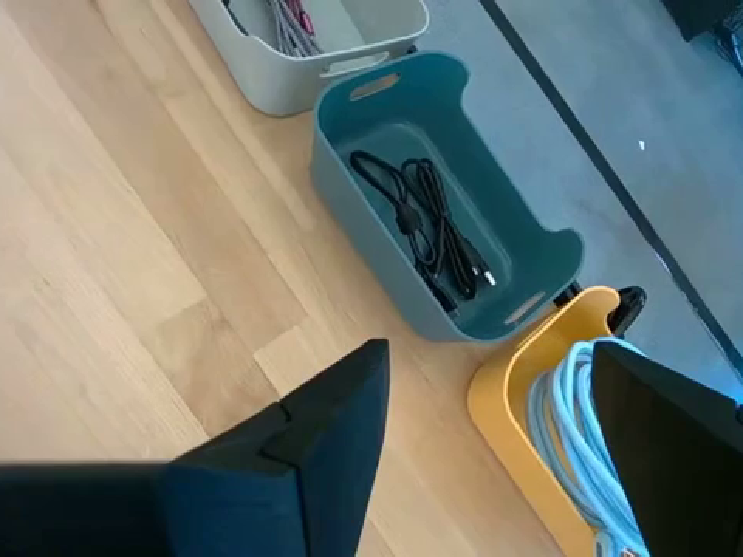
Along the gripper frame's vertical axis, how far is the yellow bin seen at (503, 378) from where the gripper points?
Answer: Down 11.7 centimetres
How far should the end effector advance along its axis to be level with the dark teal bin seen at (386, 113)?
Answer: Approximately 33.3 centimetres
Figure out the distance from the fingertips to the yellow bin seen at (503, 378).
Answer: Approximately 21.7 centimetres
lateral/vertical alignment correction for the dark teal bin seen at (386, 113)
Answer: Left 6.2 centimetres / up 3.6 centimetres
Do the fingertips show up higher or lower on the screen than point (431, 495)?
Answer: Higher
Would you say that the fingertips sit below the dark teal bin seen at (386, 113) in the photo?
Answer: Yes
